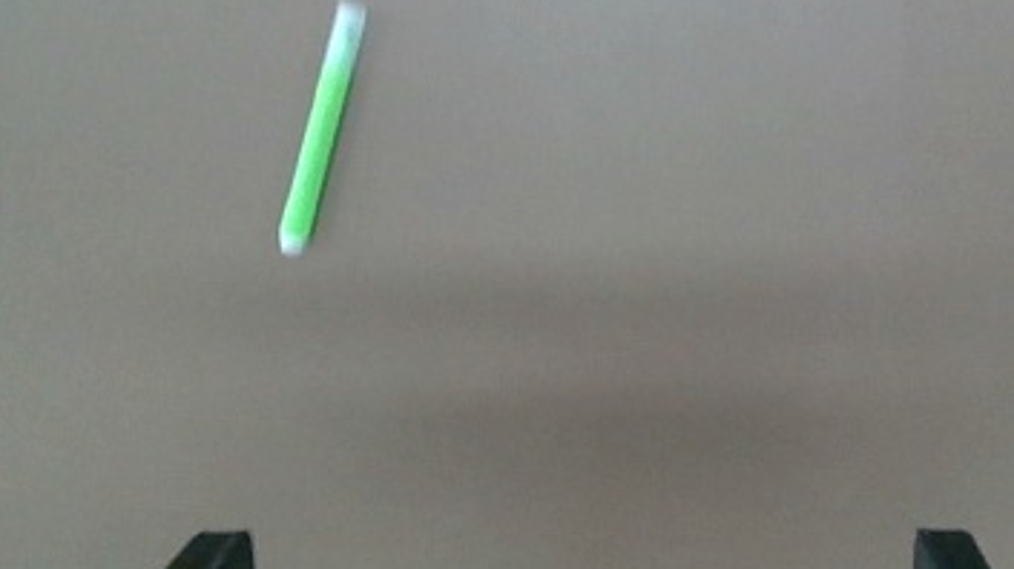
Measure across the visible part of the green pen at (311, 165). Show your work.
True size: about 13.7 cm
Endpoints: (289, 255), (353, 4)
Size in pixels = sqrt((353 - 289)^2 + (255 - 4)^2) = 259 px
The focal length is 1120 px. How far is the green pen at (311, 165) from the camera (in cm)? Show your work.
Depth = focal length * true size / size in pixels = 1120 * 13.7 / 259 = 59.2 cm
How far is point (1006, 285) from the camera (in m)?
0.60
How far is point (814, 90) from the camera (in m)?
0.59
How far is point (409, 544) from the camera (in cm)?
61.0
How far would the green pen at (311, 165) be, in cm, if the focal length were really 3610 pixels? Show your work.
Depth = focal length * true size / size in pixels = 3610 * 13.7 / 259 = 191.0 cm
